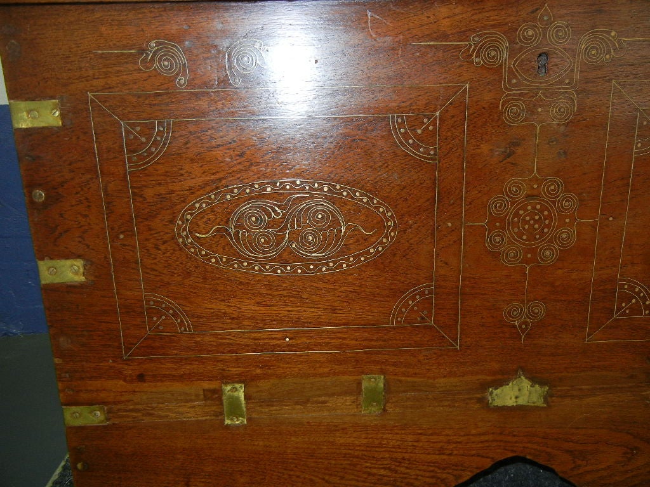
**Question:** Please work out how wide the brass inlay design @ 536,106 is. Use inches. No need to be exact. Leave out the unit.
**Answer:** 9

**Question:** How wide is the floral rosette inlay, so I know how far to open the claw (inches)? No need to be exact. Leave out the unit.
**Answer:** 3

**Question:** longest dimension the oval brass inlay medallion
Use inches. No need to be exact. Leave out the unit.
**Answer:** 8

